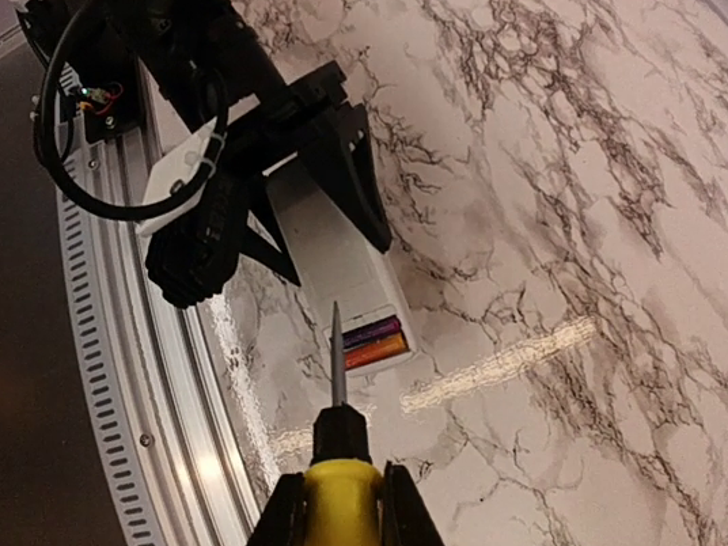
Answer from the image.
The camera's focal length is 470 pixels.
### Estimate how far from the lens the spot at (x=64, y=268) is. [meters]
0.383 meters.

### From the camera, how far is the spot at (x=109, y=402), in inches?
13.7 inches.

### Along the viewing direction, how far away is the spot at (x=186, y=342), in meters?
0.360 meters.

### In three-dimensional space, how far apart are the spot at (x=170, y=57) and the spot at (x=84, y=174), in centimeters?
28.5 centimeters.

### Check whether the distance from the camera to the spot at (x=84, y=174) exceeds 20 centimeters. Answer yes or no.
Yes.

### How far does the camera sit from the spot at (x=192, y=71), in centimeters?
19.9 centimeters.

